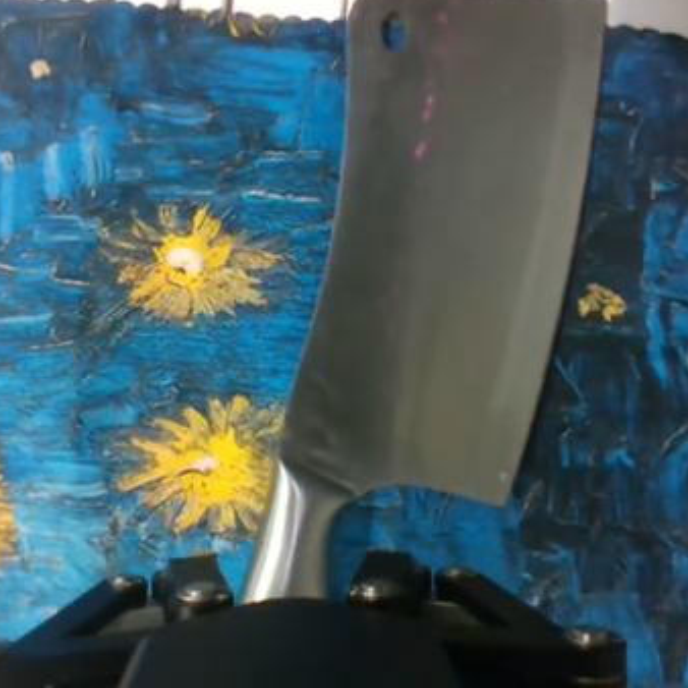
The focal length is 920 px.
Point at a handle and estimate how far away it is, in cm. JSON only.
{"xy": [285, 536], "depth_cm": 30.2}
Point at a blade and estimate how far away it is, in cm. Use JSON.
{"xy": [452, 241], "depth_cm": 30.9}
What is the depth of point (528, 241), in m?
0.310
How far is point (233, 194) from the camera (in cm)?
30.9
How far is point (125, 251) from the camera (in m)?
0.309
